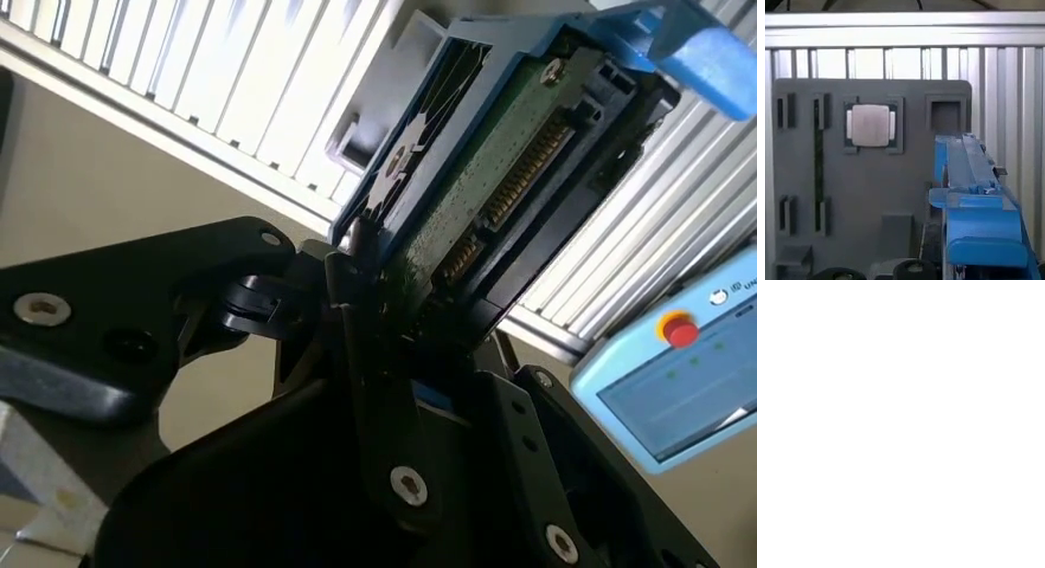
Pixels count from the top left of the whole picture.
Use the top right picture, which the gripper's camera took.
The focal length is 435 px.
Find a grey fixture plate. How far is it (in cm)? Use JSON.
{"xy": [867, 197], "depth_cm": 45.0}
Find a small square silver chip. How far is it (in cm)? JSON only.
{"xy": [872, 126], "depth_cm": 43.9}
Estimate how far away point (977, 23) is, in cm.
46.1
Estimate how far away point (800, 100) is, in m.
0.442
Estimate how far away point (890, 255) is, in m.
0.431
